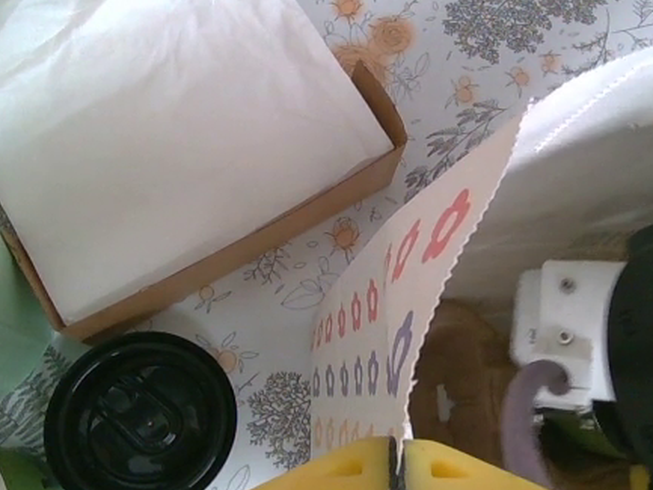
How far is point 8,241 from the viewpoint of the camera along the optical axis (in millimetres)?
303

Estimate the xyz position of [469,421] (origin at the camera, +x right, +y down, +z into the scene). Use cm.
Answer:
(7.9, 9.7, 31.6)

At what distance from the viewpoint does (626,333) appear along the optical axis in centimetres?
13.0

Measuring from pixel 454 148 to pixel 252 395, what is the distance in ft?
0.682

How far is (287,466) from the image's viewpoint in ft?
1.081

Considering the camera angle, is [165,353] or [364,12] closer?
[165,353]

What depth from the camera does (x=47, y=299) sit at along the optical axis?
0.980 ft

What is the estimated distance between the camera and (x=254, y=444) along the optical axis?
0.332 meters

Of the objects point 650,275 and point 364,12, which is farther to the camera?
point 364,12

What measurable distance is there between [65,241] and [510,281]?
0.225 metres

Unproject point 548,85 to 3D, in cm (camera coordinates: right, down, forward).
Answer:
(16.3, -11.8, 42.0)

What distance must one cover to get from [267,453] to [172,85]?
0.215 metres

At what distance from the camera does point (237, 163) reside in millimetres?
332

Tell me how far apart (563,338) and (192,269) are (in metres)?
0.190

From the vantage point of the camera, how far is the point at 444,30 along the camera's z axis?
0.426m

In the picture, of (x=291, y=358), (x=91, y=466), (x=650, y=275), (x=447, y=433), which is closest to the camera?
(x=650, y=275)

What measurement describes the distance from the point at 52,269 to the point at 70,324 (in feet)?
0.105

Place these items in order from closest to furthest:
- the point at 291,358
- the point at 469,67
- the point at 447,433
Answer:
the point at 447,433, the point at 291,358, the point at 469,67

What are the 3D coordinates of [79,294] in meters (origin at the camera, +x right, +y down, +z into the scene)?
(-0.121, 0.025, 0.302)

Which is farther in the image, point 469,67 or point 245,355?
point 469,67

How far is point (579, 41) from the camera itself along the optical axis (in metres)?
0.434

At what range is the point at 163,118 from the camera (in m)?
0.340

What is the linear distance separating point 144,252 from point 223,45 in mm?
133
